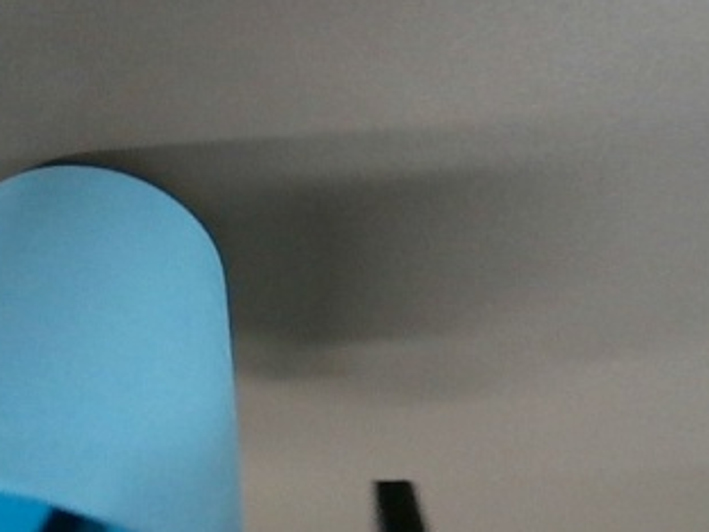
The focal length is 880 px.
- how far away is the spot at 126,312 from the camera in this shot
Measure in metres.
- 0.140 metres
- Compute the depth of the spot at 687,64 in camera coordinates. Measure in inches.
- 6.4 inches
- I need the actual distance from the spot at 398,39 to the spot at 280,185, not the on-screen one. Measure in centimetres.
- 3.9 centimetres
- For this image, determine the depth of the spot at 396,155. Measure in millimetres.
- 172 millimetres
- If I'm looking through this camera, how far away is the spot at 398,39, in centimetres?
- 15.6 centimetres
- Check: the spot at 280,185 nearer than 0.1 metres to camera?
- nope
